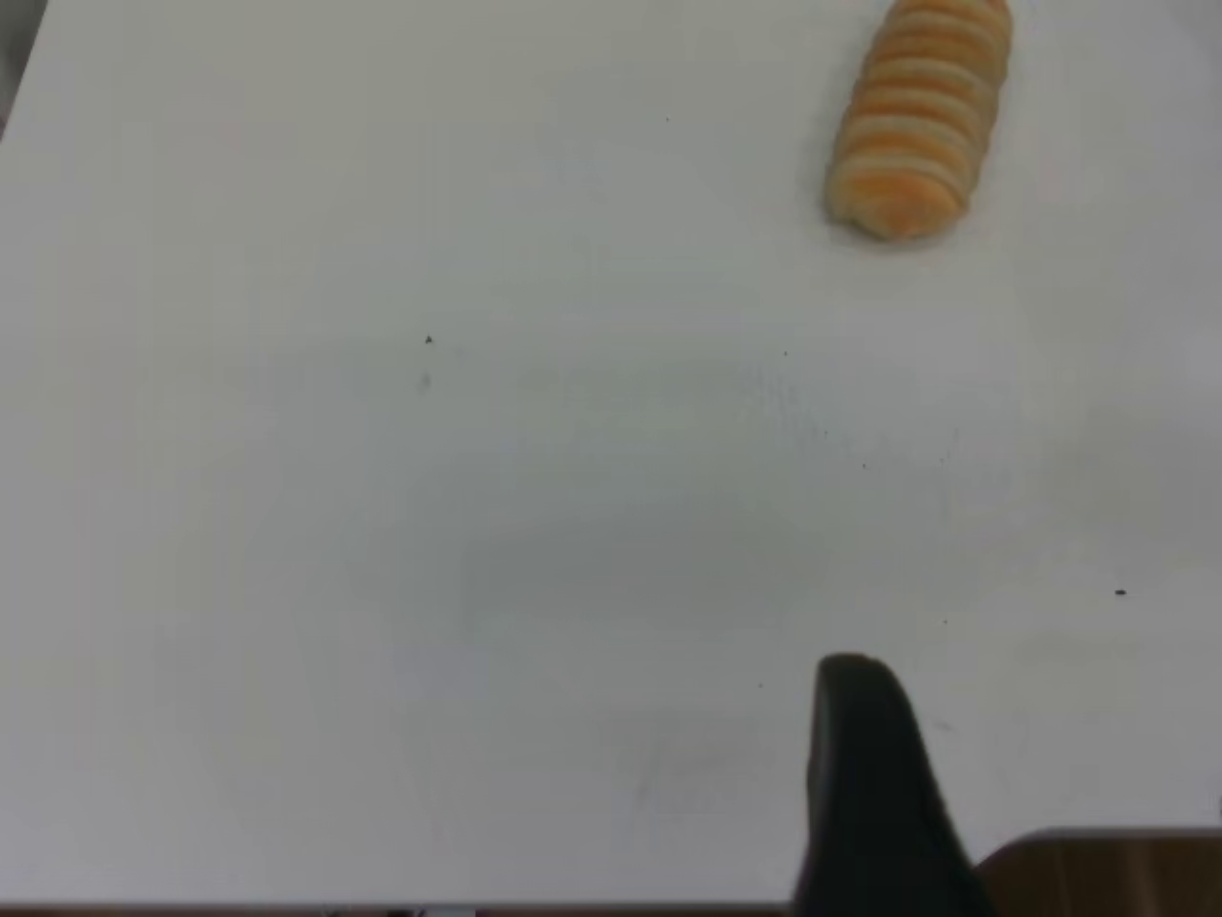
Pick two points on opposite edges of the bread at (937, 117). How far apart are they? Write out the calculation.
Physical size ≈ 6.2 cm
Opposite edges: (855, 90), (987, 134)
Apparent size = √((987 - 855)² + (134 - 90)²) = 139 px
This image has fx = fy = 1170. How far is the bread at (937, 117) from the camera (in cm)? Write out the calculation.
Distance = focal length × physical size / apparent size = 1170 × 6.2 / 139 = 52.2 cm
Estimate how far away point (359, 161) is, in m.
0.550
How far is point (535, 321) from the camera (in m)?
0.510
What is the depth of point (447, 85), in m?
0.571
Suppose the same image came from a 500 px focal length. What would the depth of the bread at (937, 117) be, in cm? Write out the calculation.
Distance = focal length × physical size / apparent size = 500 × 6.2 / 139 = 22.3 cm
